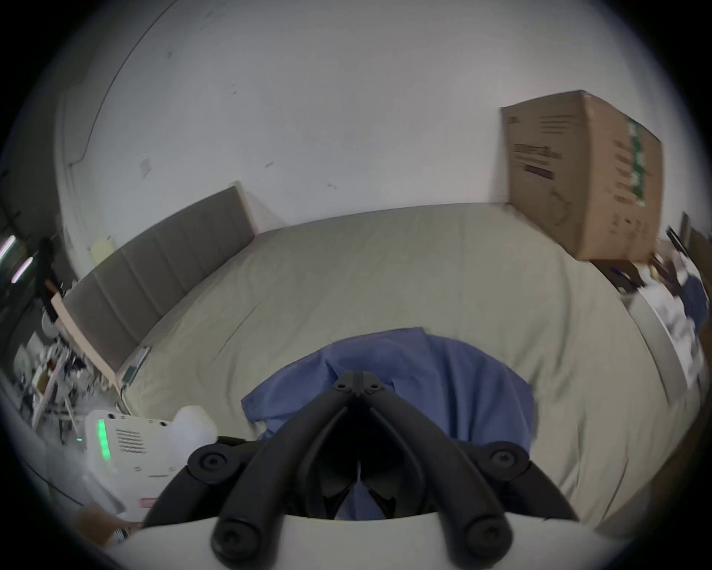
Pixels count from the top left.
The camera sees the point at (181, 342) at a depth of 465 millimeters.
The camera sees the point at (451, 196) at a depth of 908 millimeters.
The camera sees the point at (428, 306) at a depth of 390 millimeters.
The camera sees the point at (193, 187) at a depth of 1156 millimeters.
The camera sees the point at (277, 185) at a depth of 1066 millimeters.
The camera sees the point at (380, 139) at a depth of 828 millimeters.
